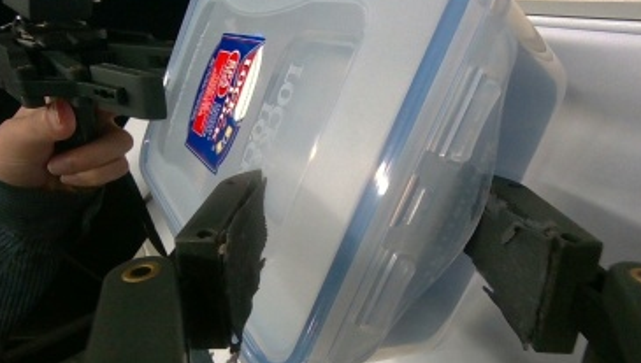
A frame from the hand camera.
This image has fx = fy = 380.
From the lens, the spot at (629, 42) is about 0.13 m away.
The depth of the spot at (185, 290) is 0.07 m.
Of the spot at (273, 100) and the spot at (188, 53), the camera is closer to the spot at (273, 100).
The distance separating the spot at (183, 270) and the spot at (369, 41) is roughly 0.06 m.
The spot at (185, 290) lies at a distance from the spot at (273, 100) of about 0.08 m.
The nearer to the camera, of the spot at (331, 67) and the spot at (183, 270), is the spot at (183, 270).
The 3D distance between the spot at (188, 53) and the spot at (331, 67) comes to 0.14 m.
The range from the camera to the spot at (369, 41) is 0.09 m.
